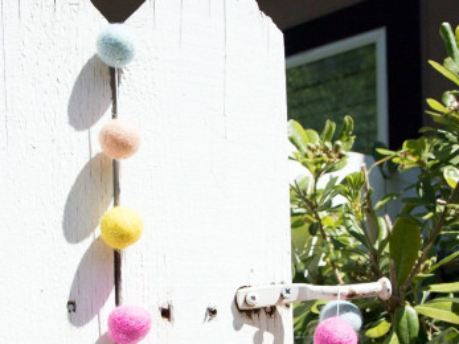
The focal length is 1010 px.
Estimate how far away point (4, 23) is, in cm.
54.6
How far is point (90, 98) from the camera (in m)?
0.563
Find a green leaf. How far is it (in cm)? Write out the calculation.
Location: (404, 248)
Endpoints: (400, 287), (406, 217)
Apparent size = sqrt((406 - 400)^2 + (287 - 217)^2) = 70 px
True size: about 4.4 cm
Depth = focal length * true size / apparent size = 1010 * 4.4 / 70 = 63.5 cm
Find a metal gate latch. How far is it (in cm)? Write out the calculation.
Location: (307, 293)
Endpoints: (236, 298), (390, 289)
Apparent size = sqrt((390 - 236)^2 + (298 - 289)^2) = 154 px
True size: about 9.1 cm
Depth = focal length * true size / apparent size = 1010 * 9.1 / 154 = 59.7 cm
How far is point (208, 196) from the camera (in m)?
0.588
